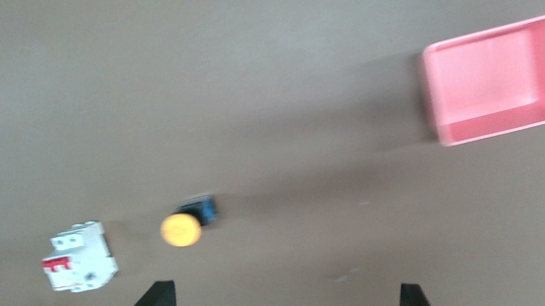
the yellow button physical width (millimeters) = 44
